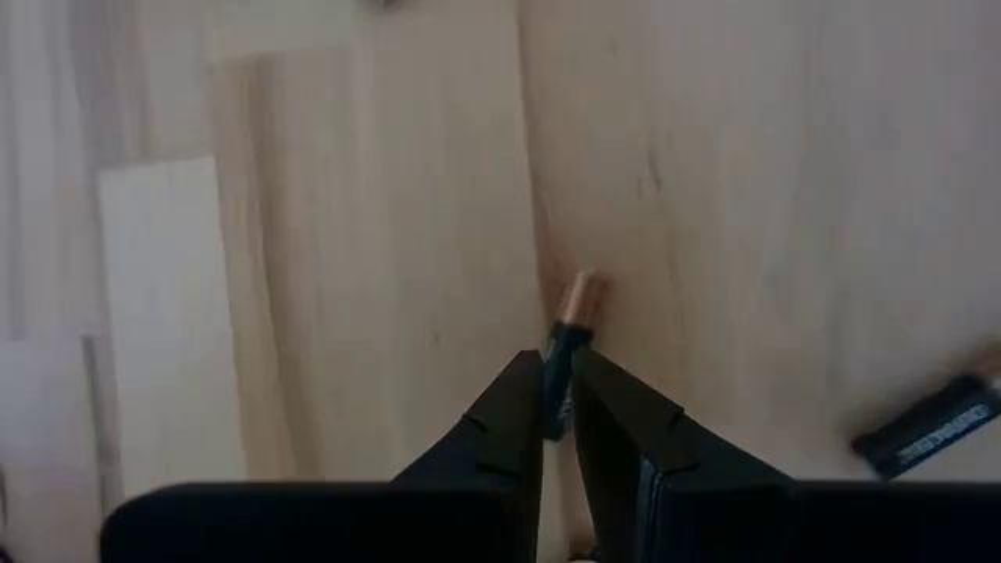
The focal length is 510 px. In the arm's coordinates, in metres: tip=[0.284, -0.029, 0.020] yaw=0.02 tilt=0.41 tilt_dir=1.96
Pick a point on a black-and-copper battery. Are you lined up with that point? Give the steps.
Black-and-copper battery: at (954, 412)
Spot straight below the gripper: (557, 360)
Error right in the image ≈ 0.090 m
Error up in the image ≈ -0.010 m
Image right, in the arm's axes = (cos(yaw), sin(yaw)) = (cos(0.02), sin(0.02)) = (1.000, 0.020)
Image up, in the arm's axes = (-sin(yaw), cos(yaw)) = (-0.020, 1.000)
Move = error right × image right + error up × image up = 0.090 × (1.000, 0.020) + (-0.010) × (-0.020, 1.000) = (0.090, -0.008) m
Target = tip + move = (0.284, -0.029) + (0.090, -0.008) = (0.374, -0.037) m
Distance to move = √(0.090² + (-0.008)²) = 0.090 m
Lined up (within 0.02 m)? 0.090 ≥ 0.02, so no
